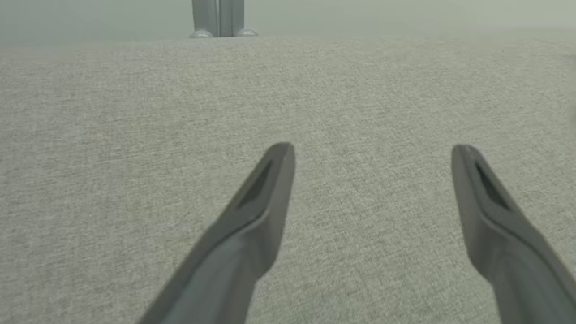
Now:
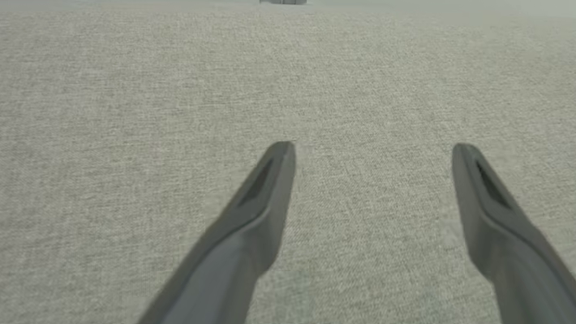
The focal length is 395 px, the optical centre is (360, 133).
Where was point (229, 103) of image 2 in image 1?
[128, 157]
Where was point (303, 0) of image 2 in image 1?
[239, 30]
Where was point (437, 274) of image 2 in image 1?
[337, 323]
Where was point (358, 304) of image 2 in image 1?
out of view
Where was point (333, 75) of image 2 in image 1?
[244, 114]
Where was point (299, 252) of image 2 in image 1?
hidden
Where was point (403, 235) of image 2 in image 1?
[304, 285]
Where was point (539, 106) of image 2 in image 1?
[456, 128]
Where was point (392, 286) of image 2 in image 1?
out of view
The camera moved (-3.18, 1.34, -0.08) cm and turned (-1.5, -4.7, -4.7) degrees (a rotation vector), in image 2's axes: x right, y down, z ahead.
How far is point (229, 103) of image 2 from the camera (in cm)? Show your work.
Match in image 1: (128, 157)
Lens distortion: small
Corrected for the turn = (128, 157) rotated by (1.5, 4.7, 4.7) degrees = (169, 129)
Disparity in x = 169 - 229 = -60 px
Pixels from centre = 169 - 360 = -191 px
Depth = (focal length × move right - pixels from centre × move ahead) / disparity = (395 × (-3.18) - (-191) × (-0.08)) / (-60) = (-1256.1 - 15.28) / (-60) = -1271.38 / (-60) = 21.2 cm
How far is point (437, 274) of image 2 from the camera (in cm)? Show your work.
Match in image 1: (337, 323)
Lens distortion: small
Corrected for the turn = (337, 323) rotated by (1.5, 4.7, 4.7) degrees = (355, 309)
Disparity in x = 355 - 437 = -82 px
Pixels from centre = 355 - 360 = -5 px
Depth = (focal length × move right - pixels from centre × move ahead) / disparity = (395 × (-3.18) - (-5) × (-0.08)) / (-82) = (-1256.1 - 0.4) / (-82) = -1256.5 / (-82) = 15.3 cm
